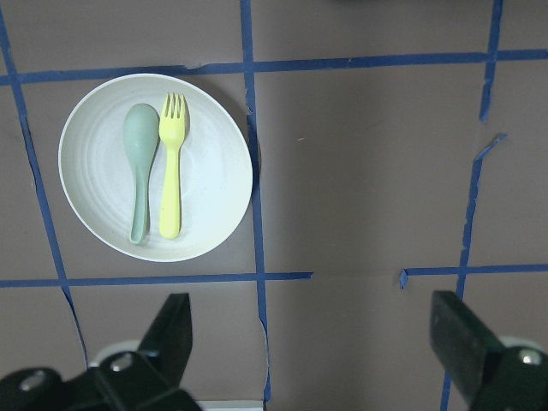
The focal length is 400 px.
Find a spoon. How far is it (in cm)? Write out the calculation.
Location: (139, 163)
Edge pixels: (140, 104), (140, 242)
Size in the image = 242 - 104 = 138 px
Real size ≈ 14.9 cm
Distance = focal length * real size / size in the image = 400 * 14.9 / 138 = 43.2 cm
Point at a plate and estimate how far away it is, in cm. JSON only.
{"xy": [215, 175], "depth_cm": 43.5}
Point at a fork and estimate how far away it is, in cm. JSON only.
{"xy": [172, 171], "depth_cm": 42.4}
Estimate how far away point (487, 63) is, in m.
0.394
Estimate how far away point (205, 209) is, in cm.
44.8
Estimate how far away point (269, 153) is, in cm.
42.8
